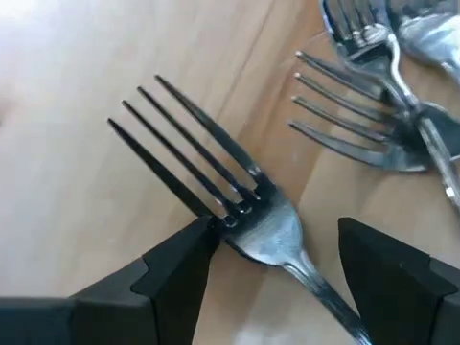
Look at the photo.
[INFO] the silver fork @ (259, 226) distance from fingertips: 0.9 centimetres
